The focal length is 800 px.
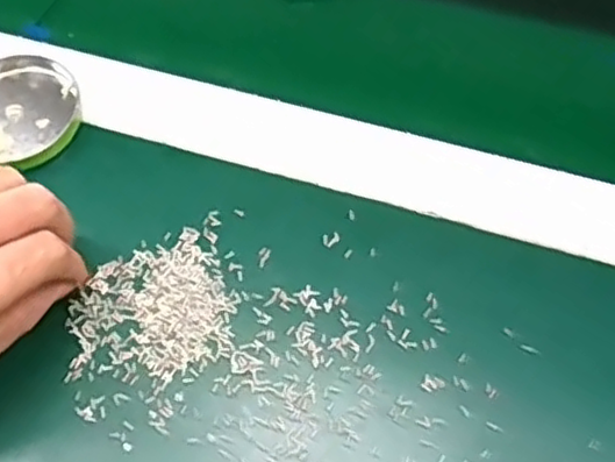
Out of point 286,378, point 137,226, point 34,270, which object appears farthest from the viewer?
point 137,226

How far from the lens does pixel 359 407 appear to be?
312 mm

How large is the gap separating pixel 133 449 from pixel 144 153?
0.464 ft

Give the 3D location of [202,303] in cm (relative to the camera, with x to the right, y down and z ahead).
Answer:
(-4.4, 3.0, 33.6)

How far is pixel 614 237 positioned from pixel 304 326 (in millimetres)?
138

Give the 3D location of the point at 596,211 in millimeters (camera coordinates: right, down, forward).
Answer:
(126, -9, 352)

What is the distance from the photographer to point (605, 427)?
12.04 inches

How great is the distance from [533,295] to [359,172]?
94mm

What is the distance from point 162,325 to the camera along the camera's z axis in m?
0.331

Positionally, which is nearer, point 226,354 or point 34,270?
point 34,270

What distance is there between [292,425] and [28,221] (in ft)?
0.414

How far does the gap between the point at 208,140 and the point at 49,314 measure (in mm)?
110

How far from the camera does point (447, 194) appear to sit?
0.360m

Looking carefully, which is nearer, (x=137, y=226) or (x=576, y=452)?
(x=576, y=452)

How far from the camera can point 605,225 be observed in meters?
0.348

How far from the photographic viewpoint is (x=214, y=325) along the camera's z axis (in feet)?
1.085

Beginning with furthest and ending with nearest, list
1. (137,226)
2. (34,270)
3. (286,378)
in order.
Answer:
(137,226) → (286,378) → (34,270)

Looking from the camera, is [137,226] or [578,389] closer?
[578,389]

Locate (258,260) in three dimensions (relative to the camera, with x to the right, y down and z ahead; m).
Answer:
(-0.021, 0.013, 0.346)

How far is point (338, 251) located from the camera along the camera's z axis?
348 mm

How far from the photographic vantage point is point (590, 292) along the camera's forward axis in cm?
33.3

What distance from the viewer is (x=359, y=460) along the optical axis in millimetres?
302

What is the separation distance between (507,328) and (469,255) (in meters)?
0.036
